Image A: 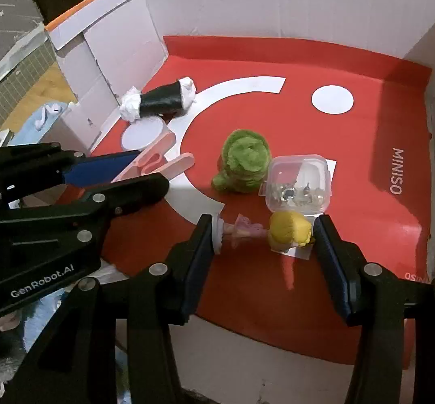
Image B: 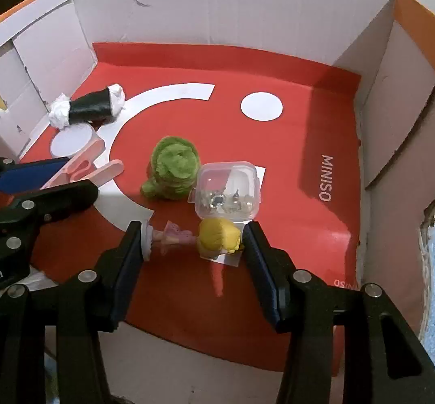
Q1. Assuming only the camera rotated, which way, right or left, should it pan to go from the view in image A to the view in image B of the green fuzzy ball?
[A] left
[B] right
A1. [B]

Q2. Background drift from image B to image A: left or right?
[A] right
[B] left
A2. [A]

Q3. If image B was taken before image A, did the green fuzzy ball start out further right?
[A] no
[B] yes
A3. [A]

